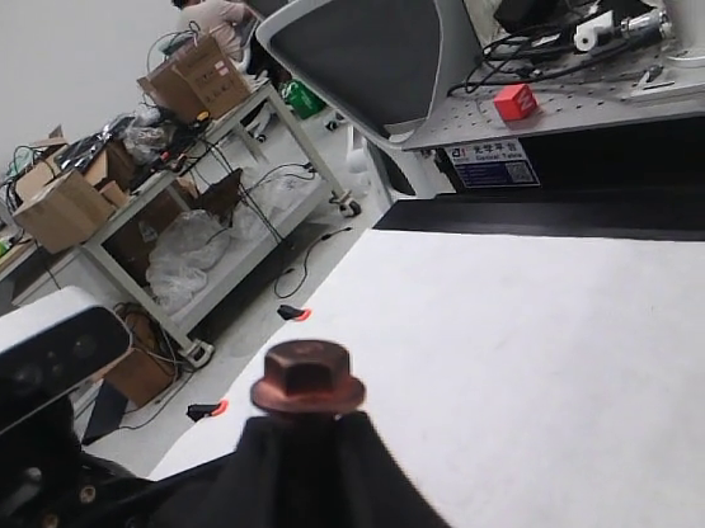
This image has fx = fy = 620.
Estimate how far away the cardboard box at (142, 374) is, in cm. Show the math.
Physical size ≈ 20.5 cm
Endpoints: (124, 393), (158, 359)
Size in the image = √((158 - 124)² + (393 - 359)²) = 48 px
Distance = focal length · physical size / size in the image = 620 · 20.5 / 48 = 264.8 cm
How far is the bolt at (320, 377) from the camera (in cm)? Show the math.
Physical size ≈ 1.6 cm
Endpoints: (263, 377), (355, 377)
Size in the image = 355 - 263 = 92 px
Distance = focal length · physical size / size in the image = 620 · 1.6 / 92 = 10.8 cm
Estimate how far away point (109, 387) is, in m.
2.929
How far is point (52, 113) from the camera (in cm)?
380.9
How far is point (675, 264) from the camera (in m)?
0.511
